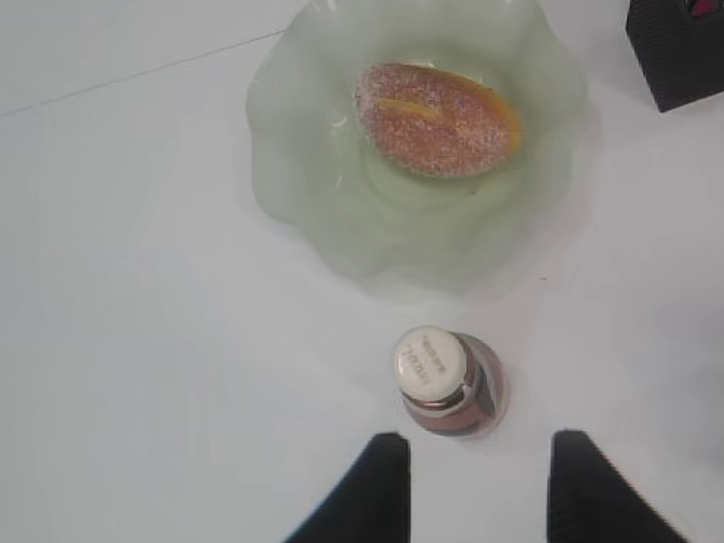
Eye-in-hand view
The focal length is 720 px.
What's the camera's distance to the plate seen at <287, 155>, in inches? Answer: 18.9 inches, roughly.
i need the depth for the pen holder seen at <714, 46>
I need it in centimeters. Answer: That's 43.0 centimeters.
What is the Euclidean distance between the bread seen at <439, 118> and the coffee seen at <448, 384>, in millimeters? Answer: Close to 202 millimeters.
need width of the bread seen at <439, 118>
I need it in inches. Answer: Best guess: 2.6 inches.
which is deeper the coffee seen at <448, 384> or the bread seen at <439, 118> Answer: The bread is the farther one.
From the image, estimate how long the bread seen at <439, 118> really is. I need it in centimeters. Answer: Estimated 10.7 centimeters.
